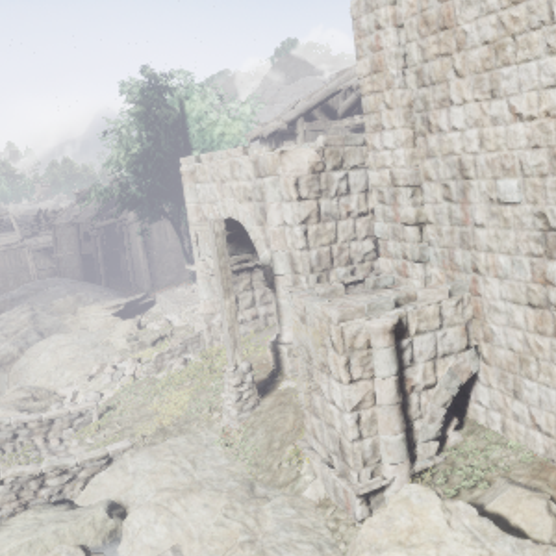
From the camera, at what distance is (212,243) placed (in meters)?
14.5

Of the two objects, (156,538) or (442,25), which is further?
(156,538)

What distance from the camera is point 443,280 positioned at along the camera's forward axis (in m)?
10.9

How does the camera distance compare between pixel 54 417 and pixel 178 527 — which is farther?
pixel 54 417

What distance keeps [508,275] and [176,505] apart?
7809mm

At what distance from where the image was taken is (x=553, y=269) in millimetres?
8362

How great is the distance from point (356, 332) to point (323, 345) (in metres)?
0.81

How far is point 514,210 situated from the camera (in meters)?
8.86

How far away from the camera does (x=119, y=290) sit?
48033 mm

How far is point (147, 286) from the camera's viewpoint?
44237 mm

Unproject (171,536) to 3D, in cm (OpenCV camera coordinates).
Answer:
(-185, 479, 1168)

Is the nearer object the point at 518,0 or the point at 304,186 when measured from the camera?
the point at 518,0

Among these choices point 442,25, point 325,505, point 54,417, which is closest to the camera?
point 442,25

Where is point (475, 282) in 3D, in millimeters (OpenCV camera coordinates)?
(3524, 76, 10047)

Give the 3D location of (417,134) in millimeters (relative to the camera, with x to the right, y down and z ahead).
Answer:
(2644, -2687, 10718)

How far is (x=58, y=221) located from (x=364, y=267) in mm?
46950

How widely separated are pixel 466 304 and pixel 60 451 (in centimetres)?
1195

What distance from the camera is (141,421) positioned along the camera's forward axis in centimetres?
1744

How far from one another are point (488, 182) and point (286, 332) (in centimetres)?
805

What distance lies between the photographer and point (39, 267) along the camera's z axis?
69.7m

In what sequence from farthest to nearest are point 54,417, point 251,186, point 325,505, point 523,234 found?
1. point 54,417
2. point 251,186
3. point 325,505
4. point 523,234

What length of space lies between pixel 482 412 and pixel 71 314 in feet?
86.1

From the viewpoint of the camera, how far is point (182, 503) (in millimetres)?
12225
